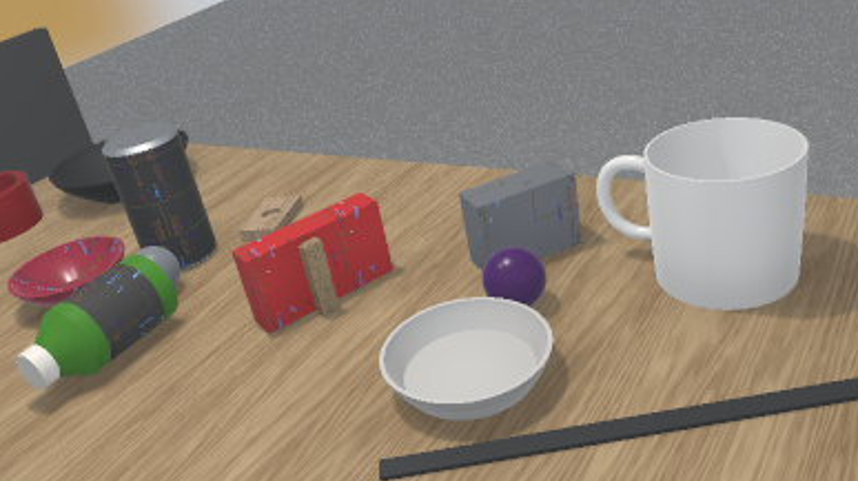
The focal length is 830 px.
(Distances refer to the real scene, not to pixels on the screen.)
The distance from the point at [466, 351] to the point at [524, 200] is 13 centimeters.
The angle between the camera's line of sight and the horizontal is 28°.
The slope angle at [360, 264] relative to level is 90°.
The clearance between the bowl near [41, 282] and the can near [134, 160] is 1 centimeter.
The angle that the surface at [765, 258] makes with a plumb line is 2°.
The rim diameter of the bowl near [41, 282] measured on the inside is 10 centimeters.
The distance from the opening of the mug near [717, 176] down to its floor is 9 centimeters.
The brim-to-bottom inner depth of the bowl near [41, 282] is 3 centimeters.
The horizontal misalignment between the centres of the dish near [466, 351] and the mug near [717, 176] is 20 centimeters.
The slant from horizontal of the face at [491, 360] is 0°.
